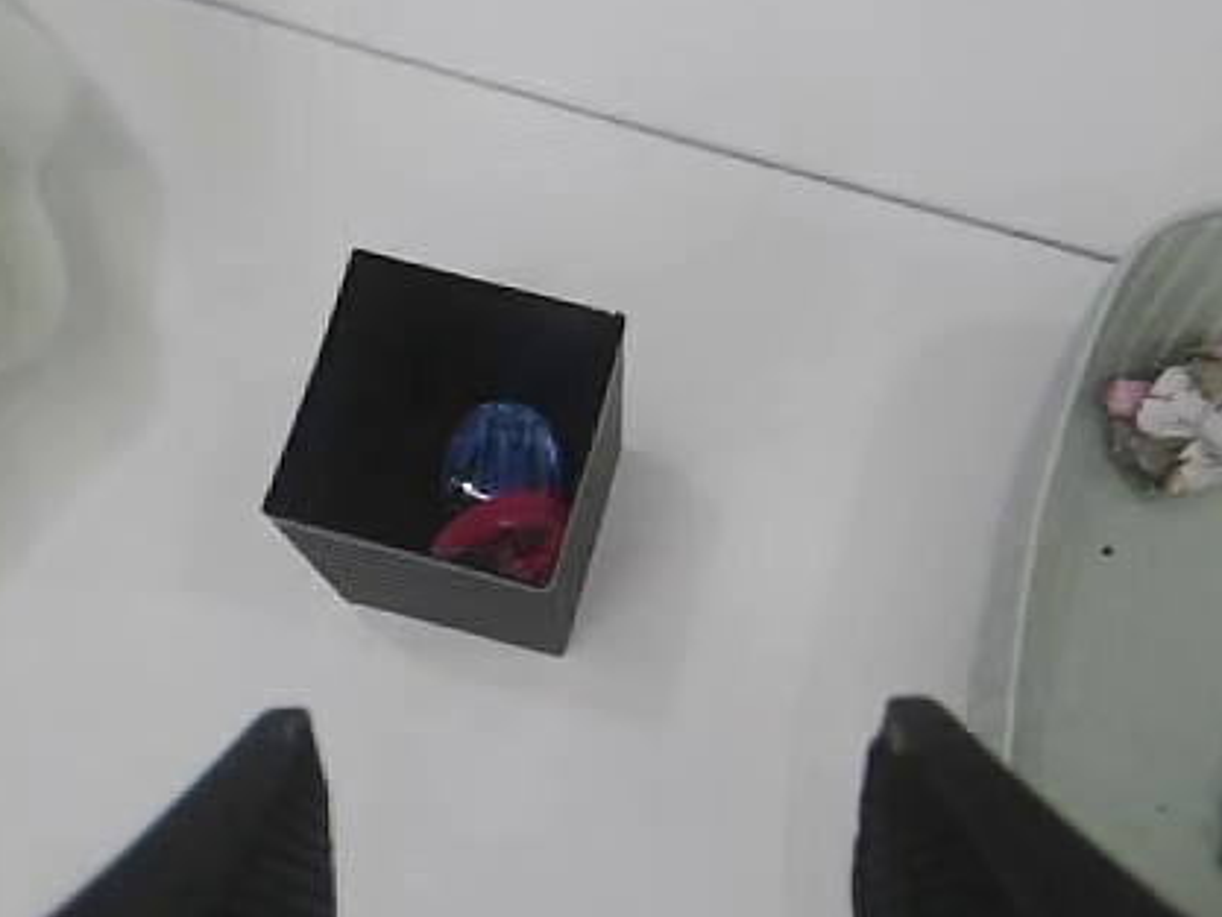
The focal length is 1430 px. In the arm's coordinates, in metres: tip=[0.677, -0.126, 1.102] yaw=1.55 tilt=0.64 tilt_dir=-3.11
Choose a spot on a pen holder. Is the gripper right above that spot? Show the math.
Pen holder: pixel (449, 496)
Where the gripper would land: (600, 751)
Offset right in the picture ≈ -0.046 m
Offset up in the picture ≈ 0.076 m
Picture right, in the arm's axes = (cos(yaw), sin(yaw)) = (cos(1.55), sin(1.55)) = (0.021, 1.000)
Picture up, in the arm's axes = (-sin(yaw), cos(yaw)) = (-1.000, 0.021)
Move = offset right · picture right + offset up · picture up = -0.046 · (0.021, 1.000) + 0.076 · (-1.000, 0.021) = (-0.077, -0.044) m
Goal = tip + move = (0.677, -0.126) + (-0.077, -0.044) = (0.600, -0.170) m
Distance to move = √((-0.077)² + (-0.044)²) = 0.089 m
Lined up (within 0.02 m)? 0.089 ≥ 0.02, so no
